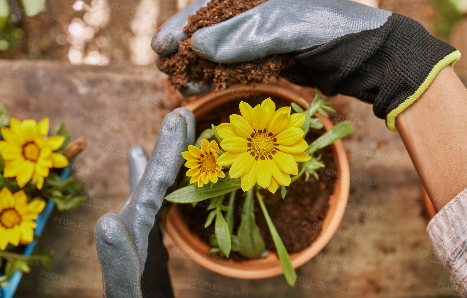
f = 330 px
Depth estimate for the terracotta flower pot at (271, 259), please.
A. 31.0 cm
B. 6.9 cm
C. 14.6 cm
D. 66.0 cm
A. 31.0 cm
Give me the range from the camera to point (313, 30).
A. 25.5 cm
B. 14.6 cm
A. 25.5 cm
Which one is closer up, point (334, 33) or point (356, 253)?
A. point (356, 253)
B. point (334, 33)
B. point (334, 33)
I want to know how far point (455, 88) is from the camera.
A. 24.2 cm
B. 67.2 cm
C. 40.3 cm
A. 24.2 cm
